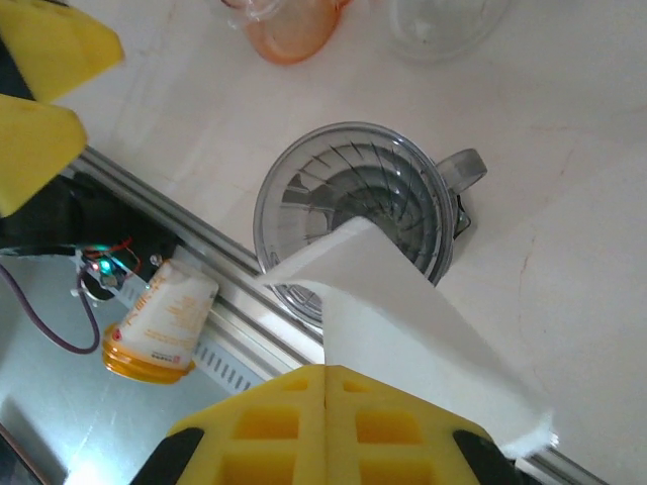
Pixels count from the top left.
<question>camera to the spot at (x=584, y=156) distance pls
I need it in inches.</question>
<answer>11.8</answer>
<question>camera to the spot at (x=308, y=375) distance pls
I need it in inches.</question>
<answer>3.3</answer>
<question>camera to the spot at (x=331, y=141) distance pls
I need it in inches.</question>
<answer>8.1</answer>
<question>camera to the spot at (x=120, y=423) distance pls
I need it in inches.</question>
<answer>20.1</answer>
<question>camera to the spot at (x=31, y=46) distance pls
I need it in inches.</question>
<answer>8.1</answer>
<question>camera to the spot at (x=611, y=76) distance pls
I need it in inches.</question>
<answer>11.6</answer>
